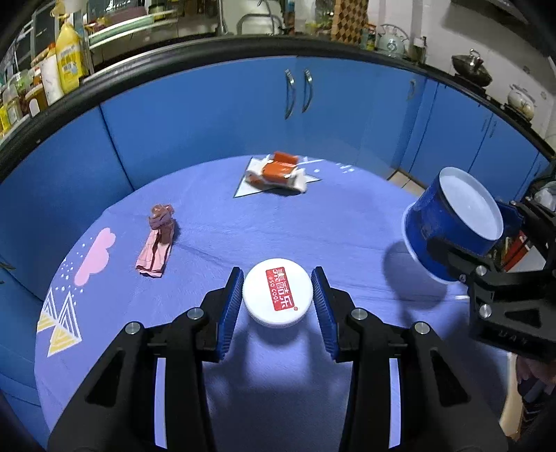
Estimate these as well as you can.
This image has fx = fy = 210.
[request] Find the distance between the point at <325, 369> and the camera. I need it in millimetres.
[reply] 132 mm
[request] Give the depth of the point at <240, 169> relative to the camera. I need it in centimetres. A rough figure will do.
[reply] 29 cm
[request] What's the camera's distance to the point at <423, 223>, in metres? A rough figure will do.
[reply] 0.13 m
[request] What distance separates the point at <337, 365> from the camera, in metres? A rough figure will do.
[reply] 0.13 m
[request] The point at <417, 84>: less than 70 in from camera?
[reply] yes
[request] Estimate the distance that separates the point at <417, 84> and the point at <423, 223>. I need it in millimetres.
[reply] 1142 mm
